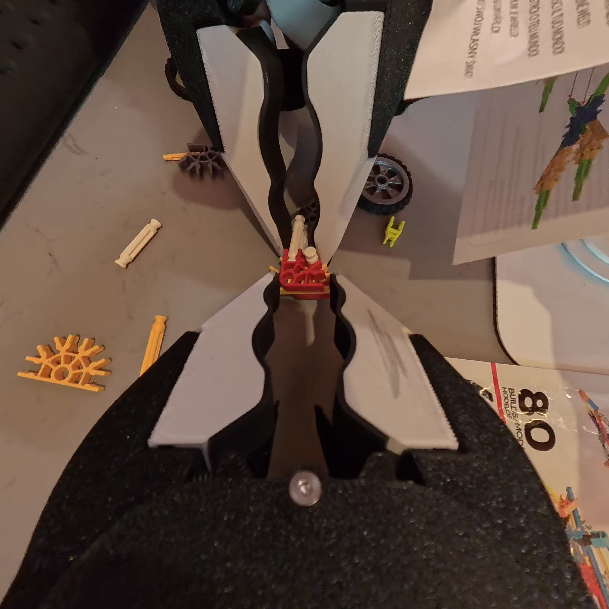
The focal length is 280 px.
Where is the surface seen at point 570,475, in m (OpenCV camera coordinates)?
(0.142, 0.092, 0.149)

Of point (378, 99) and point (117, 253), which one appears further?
point (117, 253)

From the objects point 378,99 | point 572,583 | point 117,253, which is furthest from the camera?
point 117,253

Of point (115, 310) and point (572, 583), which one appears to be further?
point (115, 310)

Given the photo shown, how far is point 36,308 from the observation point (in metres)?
0.15

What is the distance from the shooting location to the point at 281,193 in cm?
14.6

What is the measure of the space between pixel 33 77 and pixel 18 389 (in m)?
0.18

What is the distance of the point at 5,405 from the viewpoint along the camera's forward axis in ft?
0.45

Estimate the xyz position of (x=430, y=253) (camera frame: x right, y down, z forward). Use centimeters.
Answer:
(8.4, -3.4, 18.8)

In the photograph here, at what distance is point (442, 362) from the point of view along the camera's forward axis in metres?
0.08

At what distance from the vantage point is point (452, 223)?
19.6cm

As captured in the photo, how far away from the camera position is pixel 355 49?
0.307 ft

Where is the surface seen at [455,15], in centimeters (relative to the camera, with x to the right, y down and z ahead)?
(4.4, -8.3, 8.2)

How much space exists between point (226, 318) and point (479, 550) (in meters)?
0.09

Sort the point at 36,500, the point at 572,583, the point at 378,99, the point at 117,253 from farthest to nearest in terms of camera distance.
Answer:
the point at 117,253 → the point at 36,500 → the point at 378,99 → the point at 572,583

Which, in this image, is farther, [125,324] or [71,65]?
[71,65]

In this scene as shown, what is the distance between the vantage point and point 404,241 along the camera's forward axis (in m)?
0.19

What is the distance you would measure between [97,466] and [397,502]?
59mm

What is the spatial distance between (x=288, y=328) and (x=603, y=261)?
0.722 feet

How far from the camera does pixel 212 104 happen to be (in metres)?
0.12

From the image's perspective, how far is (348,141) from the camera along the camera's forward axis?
4.36 inches

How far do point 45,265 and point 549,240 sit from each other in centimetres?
24.2
